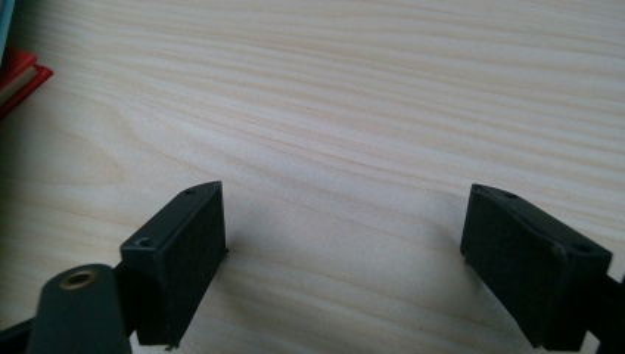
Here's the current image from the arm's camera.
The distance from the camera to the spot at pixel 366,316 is 9.2 centimeters.
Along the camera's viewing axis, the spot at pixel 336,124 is 12.7 centimeters out.
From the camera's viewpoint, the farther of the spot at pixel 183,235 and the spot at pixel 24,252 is the spot at pixel 24,252.
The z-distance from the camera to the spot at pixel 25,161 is 11.9 centimeters.
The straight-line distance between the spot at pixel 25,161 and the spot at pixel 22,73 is 4.0 centimeters.
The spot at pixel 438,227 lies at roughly 10.6 centimeters from the camera.
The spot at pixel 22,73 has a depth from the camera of 13.1 centimeters.
